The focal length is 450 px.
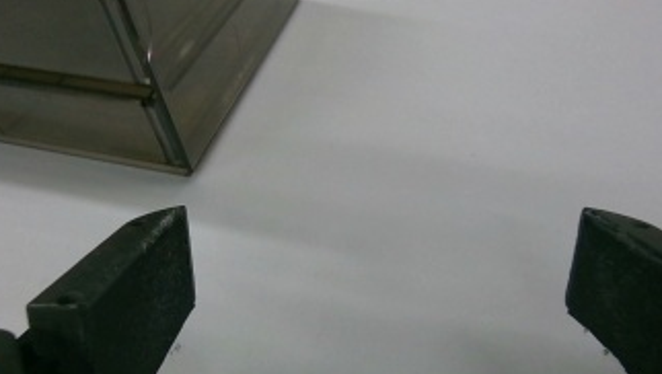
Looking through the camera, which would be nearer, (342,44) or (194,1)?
(194,1)

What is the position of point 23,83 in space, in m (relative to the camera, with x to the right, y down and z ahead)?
(-0.098, -0.033, 0.145)

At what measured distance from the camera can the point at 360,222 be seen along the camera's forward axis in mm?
146

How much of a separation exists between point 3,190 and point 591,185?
0.21 meters

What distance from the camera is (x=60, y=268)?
14.0 cm

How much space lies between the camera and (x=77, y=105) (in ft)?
0.49

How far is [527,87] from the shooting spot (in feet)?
0.61

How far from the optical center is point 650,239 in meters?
0.07

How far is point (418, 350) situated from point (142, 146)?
4.39 inches

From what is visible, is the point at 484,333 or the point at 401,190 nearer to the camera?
the point at 484,333

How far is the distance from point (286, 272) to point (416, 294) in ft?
0.13

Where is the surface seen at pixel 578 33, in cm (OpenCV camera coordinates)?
(11.8, -7.3, 21.1)

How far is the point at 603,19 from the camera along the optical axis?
0.716ft

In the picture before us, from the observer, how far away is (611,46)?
204mm

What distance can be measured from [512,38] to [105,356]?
211 millimetres

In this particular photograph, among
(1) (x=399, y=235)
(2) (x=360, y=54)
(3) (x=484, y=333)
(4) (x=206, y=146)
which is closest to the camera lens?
(3) (x=484, y=333)

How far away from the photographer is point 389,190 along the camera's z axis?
6.06 inches

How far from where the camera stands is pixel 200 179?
0.528ft

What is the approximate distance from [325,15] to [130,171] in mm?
126

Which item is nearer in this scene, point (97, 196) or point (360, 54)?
point (97, 196)

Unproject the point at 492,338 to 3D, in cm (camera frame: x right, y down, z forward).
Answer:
(4.4, 4.1, 11.9)

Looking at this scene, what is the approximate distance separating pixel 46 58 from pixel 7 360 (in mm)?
111

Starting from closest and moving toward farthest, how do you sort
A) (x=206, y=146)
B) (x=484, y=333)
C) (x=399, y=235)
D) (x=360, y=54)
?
(x=484, y=333), (x=399, y=235), (x=206, y=146), (x=360, y=54)
